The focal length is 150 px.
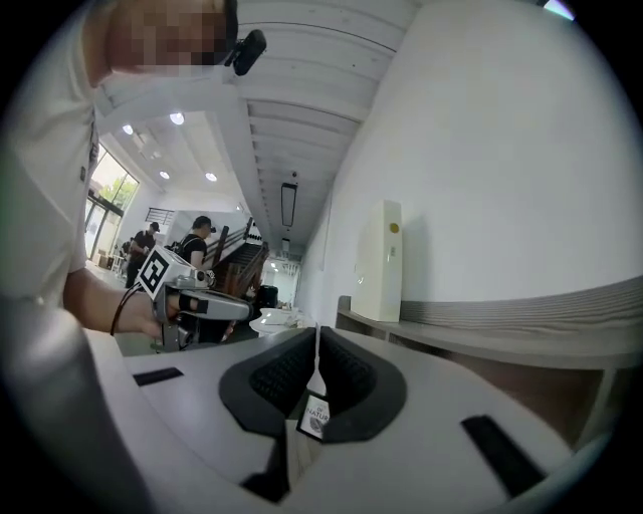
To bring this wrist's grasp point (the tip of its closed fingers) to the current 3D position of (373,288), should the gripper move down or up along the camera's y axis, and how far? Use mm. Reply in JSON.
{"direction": "down", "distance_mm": 36}

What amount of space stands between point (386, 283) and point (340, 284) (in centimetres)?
67.3

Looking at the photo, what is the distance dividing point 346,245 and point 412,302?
0.695 metres

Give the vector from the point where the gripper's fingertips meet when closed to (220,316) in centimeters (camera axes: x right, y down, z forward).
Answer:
(-12.8, 3.1, 6.6)

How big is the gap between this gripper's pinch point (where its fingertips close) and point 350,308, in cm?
49.7

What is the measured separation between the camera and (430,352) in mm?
256

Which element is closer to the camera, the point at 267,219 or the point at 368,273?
the point at 368,273

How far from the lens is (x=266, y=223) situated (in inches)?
143.97

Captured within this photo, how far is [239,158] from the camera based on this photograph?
1.572 meters

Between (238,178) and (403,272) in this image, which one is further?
(238,178)

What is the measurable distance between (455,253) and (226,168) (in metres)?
8.012

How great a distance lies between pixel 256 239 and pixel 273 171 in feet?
17.373

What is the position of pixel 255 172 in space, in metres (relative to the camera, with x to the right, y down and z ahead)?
(-0.980, -1.225, 1.990)

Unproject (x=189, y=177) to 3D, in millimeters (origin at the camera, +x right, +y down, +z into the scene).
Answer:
(-6534, -3821, 5583)

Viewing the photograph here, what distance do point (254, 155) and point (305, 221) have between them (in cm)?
188.6

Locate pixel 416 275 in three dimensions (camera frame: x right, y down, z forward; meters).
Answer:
(0.262, 0.059, 0.377)

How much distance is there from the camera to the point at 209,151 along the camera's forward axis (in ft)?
15.842

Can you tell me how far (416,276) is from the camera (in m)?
0.376

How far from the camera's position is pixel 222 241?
4367 millimetres

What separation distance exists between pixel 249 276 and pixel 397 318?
3.607 meters

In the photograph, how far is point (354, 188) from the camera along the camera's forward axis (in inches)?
42.49

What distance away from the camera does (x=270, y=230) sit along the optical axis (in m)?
4.150

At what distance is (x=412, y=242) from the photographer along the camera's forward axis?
41.5 centimetres

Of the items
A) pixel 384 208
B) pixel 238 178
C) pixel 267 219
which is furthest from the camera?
pixel 267 219

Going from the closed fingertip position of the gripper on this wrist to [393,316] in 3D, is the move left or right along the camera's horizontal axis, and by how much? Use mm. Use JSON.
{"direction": "right", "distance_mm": 177}

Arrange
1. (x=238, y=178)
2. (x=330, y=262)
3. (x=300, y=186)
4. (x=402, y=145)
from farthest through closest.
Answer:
(x=300, y=186) > (x=238, y=178) > (x=330, y=262) > (x=402, y=145)

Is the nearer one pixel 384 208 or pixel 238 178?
pixel 384 208
